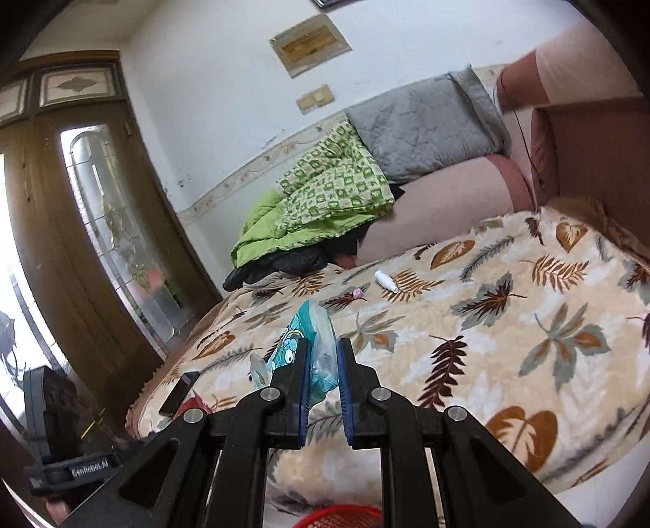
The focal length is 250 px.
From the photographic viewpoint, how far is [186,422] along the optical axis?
2.43 inches

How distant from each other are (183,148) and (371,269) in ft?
4.391

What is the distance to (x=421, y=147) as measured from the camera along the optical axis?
766 mm

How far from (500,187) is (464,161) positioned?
0.608 ft

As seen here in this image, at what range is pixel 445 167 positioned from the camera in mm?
783

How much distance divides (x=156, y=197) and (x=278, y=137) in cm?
82.6

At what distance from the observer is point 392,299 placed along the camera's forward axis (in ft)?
1.879

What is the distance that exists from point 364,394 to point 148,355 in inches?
50.76

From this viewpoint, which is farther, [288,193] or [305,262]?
[288,193]

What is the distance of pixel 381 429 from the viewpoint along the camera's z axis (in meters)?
0.067

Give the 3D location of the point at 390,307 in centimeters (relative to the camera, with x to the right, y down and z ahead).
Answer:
(15.6, 6.1, 54.2)

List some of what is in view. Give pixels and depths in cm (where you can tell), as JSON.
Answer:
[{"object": "wooden glass door", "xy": [101, 228]}, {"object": "scrap", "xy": [357, 293]}, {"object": "tube", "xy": [384, 280], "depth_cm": 62.4}]

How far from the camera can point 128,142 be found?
103.3 centimetres

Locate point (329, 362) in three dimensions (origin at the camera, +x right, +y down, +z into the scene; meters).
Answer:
(0.004, 0.039, 0.116)

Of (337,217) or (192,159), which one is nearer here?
(337,217)

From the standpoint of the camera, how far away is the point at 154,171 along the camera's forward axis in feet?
3.943

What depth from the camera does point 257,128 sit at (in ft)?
3.489

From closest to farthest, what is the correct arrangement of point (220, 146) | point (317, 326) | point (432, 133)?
point (317, 326) → point (432, 133) → point (220, 146)
